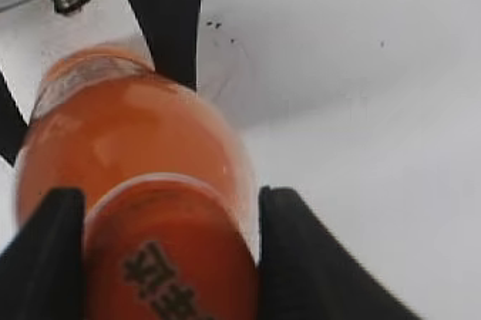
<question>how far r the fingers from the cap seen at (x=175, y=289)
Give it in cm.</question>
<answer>1.4 cm.</answer>
